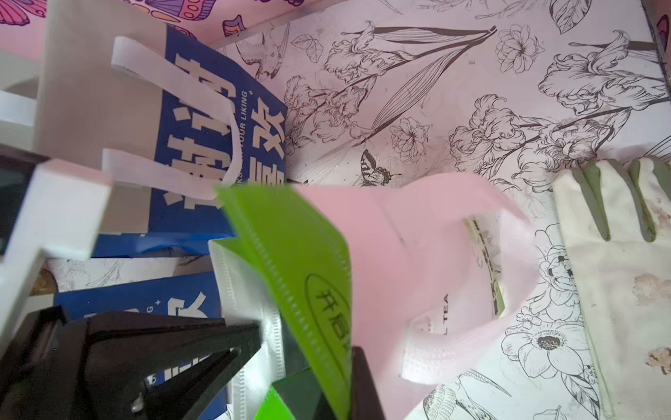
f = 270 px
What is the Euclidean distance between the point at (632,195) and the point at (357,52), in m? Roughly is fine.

0.39m

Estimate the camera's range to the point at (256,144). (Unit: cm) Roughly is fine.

35cm

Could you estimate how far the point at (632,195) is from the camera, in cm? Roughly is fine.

27cm

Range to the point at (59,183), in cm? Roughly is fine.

10cm

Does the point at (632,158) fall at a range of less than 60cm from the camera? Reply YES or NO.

YES

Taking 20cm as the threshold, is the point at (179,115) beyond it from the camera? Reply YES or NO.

YES

